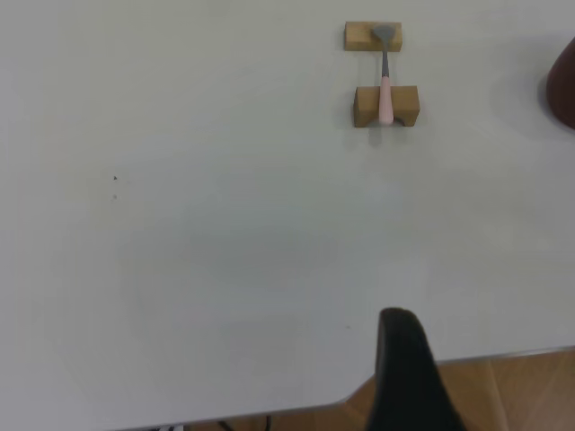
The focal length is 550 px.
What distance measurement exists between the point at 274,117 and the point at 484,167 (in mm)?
222

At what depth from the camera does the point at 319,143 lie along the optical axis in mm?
570

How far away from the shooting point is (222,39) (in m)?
0.63

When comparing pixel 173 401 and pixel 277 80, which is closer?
pixel 173 401

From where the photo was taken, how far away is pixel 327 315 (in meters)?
0.49

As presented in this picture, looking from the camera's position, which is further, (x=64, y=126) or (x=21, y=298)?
(x=64, y=126)

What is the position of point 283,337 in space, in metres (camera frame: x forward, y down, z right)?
(0.484, 0.101, -0.009)

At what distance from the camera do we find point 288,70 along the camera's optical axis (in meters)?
0.61

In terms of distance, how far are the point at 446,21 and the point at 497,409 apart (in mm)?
965

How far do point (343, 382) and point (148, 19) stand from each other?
0.46m

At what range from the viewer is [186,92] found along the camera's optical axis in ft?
1.96

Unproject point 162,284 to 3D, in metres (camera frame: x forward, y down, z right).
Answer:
(0.505, 0.057, -0.120)

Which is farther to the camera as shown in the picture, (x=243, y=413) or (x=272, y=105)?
(x=272, y=105)

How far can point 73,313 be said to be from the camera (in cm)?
49.3

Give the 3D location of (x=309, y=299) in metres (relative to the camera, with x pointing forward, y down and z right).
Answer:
(0.499, 0.070, 0.014)

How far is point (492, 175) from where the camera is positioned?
0.55 meters

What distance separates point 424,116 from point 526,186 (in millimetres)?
125

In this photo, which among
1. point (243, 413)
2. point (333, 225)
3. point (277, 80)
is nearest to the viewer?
point (243, 413)

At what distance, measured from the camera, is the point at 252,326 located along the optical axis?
488 mm

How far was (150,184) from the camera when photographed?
549mm

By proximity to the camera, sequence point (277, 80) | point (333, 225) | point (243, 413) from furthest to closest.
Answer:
point (277, 80) → point (333, 225) → point (243, 413)

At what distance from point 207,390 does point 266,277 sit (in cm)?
11.0

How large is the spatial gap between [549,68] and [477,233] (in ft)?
0.74
